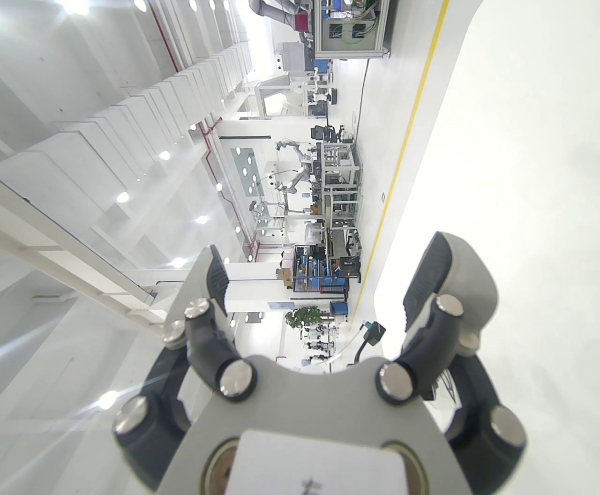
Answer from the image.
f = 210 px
From where this photo was taken, how far away is the surface at 361,149?
[A] 2.21 m [B] 4.25 m
B
How far away does the surface at 398,103 sit from the point where this was shot?
[A] 2.39 m [B] 1.09 m [C] 5.24 m [D] 11.46 m
A
Can you tell me which is farther away, the surface at 119,243 or the surface at 317,269?
[A] the surface at 119,243 [B] the surface at 317,269
B
Let me know whether the surface at 136,315 is farther from the camera than 2 m.
[A] No [B] Yes
B
Let me know the depth of the surface at 291,355.
[A] 14.07 m [B] 6.92 m
B
If I drew a straight line from the surface at 361,149 to the surface at 317,269, how long would it be?
[A] 1.98 m [B] 4.96 m [C] 3.14 m
C
Give the depth of the surface at 389,71 relative to the camera.
[A] 2.68 m [B] 4.62 m [C] 1.55 m
A
